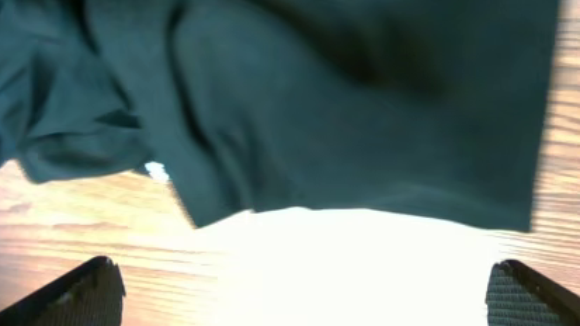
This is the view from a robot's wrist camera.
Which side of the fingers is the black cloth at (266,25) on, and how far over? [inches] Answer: 0.6 inches to the left
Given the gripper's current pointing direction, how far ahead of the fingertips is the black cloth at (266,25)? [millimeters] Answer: around 115 millimeters
